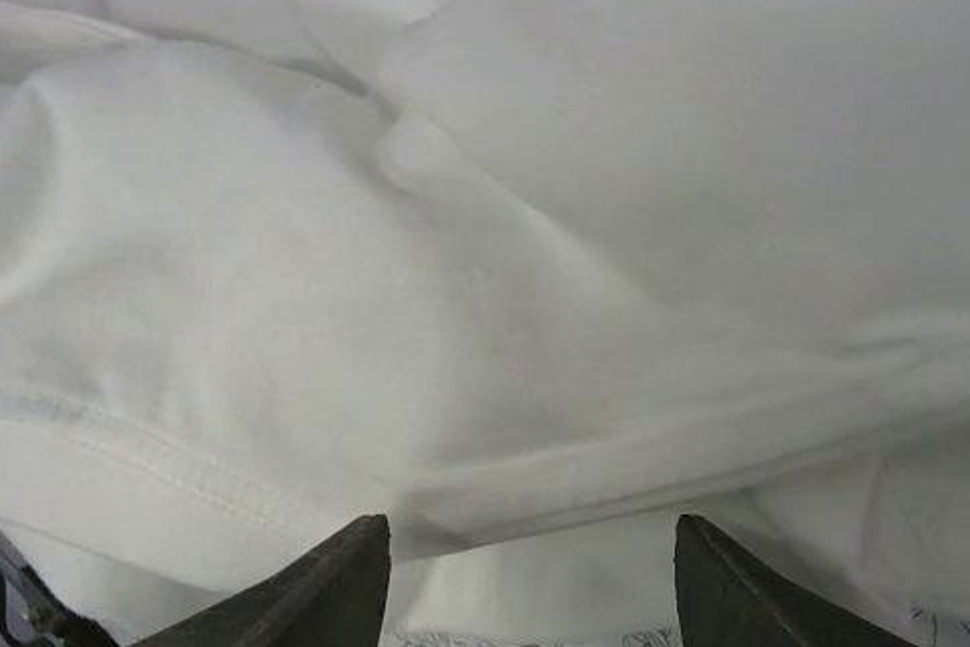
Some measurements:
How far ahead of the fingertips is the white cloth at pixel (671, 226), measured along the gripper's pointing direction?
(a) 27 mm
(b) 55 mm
(a) 27 mm
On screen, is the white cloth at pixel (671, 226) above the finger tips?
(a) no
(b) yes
(b) yes
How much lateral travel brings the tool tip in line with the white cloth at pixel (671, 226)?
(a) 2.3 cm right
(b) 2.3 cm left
(a) 2.3 cm right
